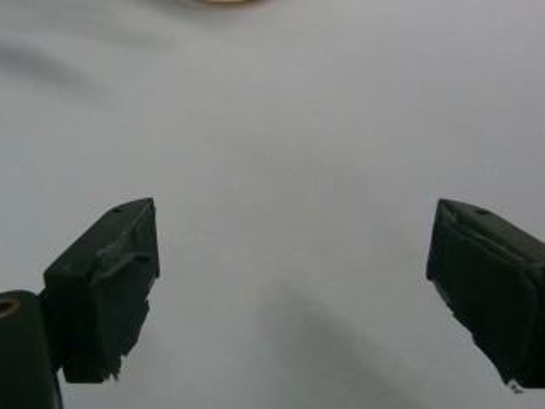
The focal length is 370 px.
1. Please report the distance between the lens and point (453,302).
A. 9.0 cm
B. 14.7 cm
A.
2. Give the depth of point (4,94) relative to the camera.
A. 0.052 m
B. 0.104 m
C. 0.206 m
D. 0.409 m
C.
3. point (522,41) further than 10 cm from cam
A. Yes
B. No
A.
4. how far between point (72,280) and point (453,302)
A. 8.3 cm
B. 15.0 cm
A.
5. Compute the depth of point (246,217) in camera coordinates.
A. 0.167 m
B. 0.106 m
A.
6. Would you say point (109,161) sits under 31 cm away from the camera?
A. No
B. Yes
B.
